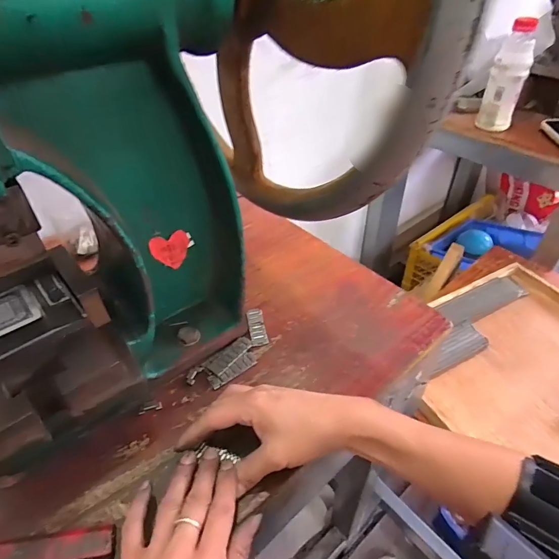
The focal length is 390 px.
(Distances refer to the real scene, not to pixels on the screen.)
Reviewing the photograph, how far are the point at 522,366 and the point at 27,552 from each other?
695mm

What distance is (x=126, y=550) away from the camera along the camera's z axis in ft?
0.856

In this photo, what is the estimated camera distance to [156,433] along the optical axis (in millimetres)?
355

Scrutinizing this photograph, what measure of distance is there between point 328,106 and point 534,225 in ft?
3.087

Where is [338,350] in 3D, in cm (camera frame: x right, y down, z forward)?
(6.3, 7.5, 41.6)

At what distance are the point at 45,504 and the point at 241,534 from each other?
0.170 m

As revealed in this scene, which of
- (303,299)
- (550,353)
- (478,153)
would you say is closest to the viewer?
(303,299)

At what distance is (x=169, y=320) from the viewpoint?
1.438 ft

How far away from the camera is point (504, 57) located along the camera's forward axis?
2.489ft

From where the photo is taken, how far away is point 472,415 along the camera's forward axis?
582 mm

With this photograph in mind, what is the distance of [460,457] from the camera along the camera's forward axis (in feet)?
0.876

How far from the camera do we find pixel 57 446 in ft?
1.159

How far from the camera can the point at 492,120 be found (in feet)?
2.651

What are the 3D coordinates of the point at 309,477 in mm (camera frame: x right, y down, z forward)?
(28, 183, 359)

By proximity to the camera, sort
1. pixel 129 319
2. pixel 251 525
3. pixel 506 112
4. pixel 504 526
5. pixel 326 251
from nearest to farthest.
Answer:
pixel 504 526, pixel 251 525, pixel 129 319, pixel 326 251, pixel 506 112

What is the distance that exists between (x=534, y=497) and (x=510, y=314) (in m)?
0.549

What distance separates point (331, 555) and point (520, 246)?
3.350 ft

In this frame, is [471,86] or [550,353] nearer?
[550,353]

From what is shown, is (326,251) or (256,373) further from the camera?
(326,251)

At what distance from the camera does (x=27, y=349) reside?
0.968 ft

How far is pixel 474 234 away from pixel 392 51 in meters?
1.189

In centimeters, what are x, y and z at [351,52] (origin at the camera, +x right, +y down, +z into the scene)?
(4.6, -14.6, 25.0)

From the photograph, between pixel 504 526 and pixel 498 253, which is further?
pixel 498 253
